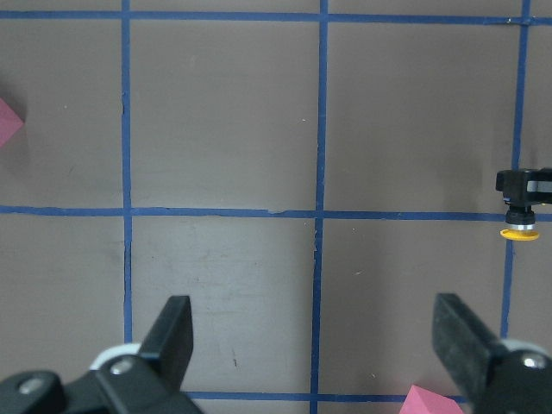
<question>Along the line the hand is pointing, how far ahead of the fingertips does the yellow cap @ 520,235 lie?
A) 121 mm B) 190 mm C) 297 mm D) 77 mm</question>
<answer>C) 297 mm</answer>
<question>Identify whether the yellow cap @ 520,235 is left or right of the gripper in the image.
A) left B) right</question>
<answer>B) right</answer>
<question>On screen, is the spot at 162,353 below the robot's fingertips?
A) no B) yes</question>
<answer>B) yes</answer>
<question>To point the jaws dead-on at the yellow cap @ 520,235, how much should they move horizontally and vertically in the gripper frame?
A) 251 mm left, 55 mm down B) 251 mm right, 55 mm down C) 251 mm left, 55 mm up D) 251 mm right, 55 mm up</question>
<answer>B) 251 mm right, 55 mm down</answer>
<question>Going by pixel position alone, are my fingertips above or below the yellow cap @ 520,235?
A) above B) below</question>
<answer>B) below</answer>
